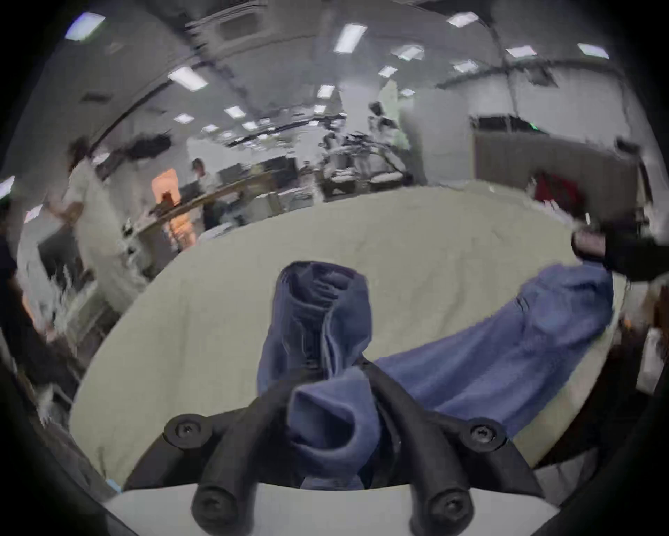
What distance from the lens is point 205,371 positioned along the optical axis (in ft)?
0.75

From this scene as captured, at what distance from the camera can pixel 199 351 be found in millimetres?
267

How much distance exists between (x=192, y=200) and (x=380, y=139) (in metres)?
2.54

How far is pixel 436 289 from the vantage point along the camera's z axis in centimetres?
28.9

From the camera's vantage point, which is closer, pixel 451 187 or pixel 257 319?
pixel 257 319

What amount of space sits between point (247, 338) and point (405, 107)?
12.716 feet

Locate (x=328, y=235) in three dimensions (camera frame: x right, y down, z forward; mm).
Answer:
(-19, -98, 585)

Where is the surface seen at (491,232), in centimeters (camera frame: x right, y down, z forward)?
(40.8, -9.5, 41.0)

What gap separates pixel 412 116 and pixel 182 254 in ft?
11.63

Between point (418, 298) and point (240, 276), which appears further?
point (240, 276)

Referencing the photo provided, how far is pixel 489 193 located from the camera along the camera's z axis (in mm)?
703

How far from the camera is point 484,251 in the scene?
13.68 inches

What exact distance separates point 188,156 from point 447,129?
6.91m

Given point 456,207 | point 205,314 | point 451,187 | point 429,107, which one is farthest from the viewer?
point 429,107

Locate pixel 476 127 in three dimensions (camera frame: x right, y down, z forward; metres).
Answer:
(3.073, -3.054, 2.841)

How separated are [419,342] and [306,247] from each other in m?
0.40

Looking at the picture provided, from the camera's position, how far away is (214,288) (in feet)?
1.48

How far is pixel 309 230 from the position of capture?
2.175 ft

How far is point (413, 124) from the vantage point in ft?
8.37

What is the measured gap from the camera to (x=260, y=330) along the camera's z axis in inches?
11.47

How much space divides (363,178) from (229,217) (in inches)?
109.61

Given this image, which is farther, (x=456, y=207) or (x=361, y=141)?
(x=361, y=141)

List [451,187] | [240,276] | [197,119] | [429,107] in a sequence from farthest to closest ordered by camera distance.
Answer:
[197,119]
[429,107]
[451,187]
[240,276]
